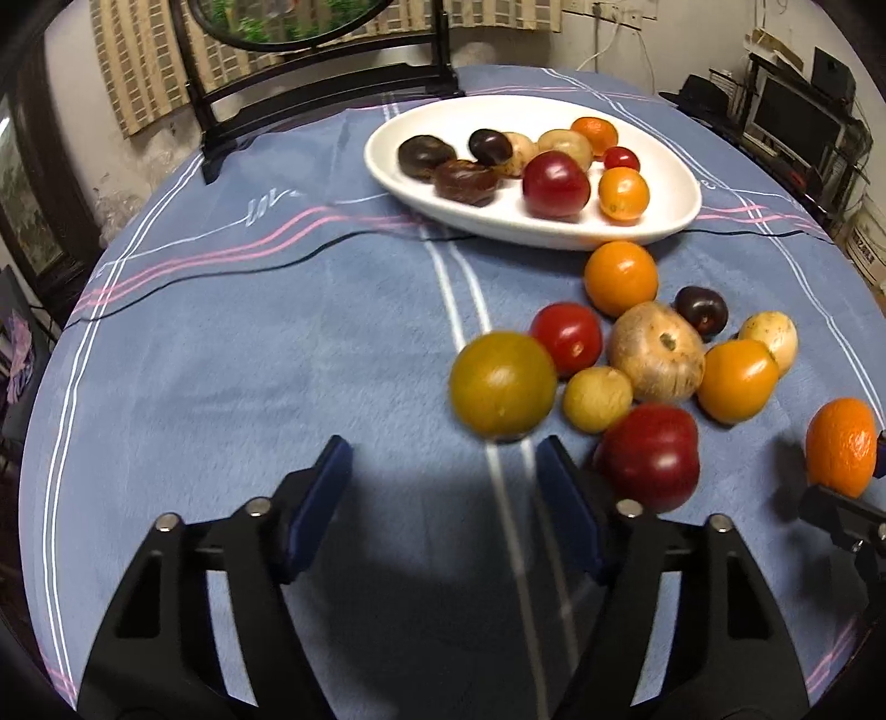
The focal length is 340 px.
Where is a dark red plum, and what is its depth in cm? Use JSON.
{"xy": [650, 457], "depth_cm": 8.6}
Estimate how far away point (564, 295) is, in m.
0.16
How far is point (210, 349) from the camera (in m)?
0.16
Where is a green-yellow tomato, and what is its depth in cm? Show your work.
Location: (502, 383)
Edges: (448, 385), (557, 385)
Size in pixels = 557 − 448 = 109 px
Physical size ≈ 3.7 cm
Distance = focal length × physical size / size in pixels = 340 × 3.7 / 109 = 11.5 cm
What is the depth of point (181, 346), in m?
0.16
